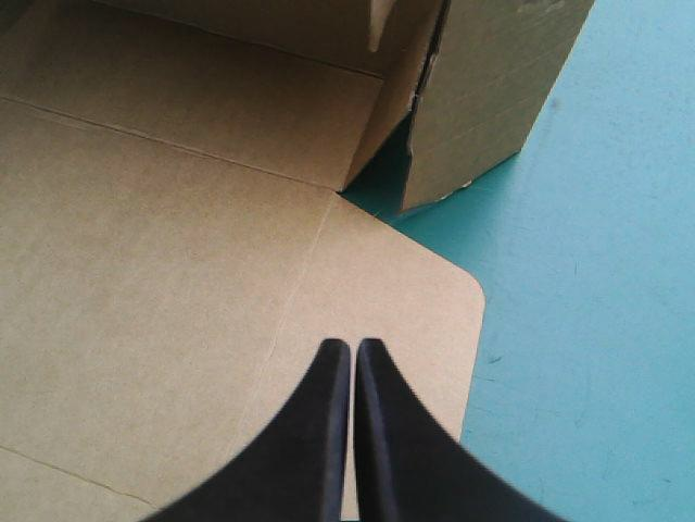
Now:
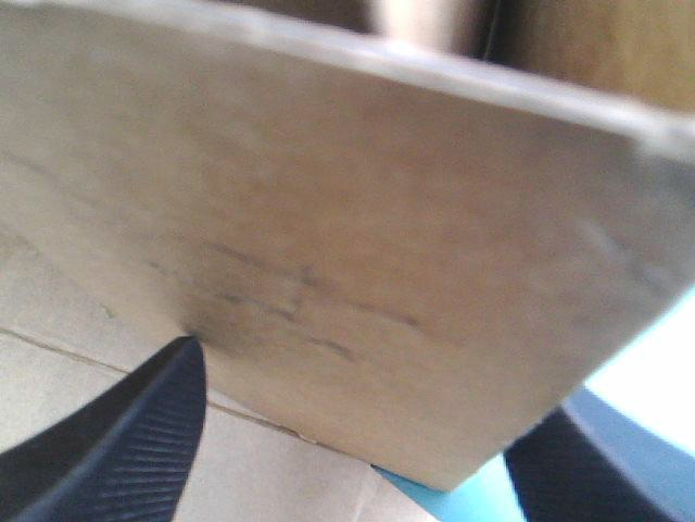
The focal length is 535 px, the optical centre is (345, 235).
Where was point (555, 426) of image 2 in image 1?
on the gripper
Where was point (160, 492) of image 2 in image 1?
on the gripper
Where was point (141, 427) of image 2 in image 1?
on the gripper
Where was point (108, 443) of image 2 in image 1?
on the gripper
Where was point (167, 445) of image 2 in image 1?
on the gripper
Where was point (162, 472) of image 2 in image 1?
on the gripper
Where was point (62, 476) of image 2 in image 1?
on the gripper
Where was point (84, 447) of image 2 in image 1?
on the gripper
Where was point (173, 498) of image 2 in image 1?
on the gripper
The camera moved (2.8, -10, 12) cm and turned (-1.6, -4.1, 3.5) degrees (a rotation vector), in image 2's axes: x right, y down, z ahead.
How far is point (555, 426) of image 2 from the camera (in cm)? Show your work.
In image 1: it moves with the camera, so can't triangulate
Depth by eye ≈ 9.3 cm
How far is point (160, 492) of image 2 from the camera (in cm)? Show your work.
In image 1: it moves with the camera, so can't triangulate
Depth by eye ≈ 9.7 cm
